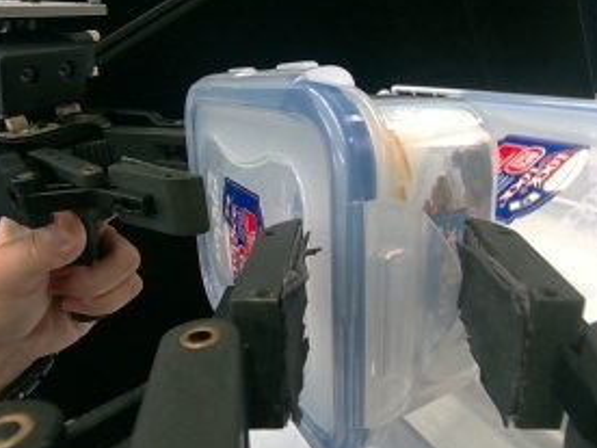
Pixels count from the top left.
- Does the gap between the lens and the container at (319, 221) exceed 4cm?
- yes
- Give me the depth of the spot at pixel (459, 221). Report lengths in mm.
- Depth: 99mm.
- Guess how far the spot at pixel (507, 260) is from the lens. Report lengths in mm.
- 80mm, roughly.
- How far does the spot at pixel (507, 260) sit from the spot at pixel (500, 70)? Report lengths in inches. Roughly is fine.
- 59in
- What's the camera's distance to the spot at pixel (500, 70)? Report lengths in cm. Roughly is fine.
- Approximately 138cm.
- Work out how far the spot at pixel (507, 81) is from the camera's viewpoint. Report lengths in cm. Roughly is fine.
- The depth is 138cm.
